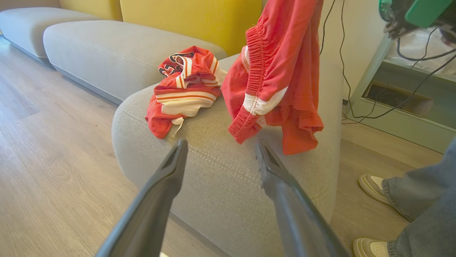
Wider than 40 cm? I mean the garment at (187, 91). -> no
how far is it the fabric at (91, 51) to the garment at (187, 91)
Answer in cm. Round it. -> 79 cm
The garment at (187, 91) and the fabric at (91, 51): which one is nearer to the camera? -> the garment
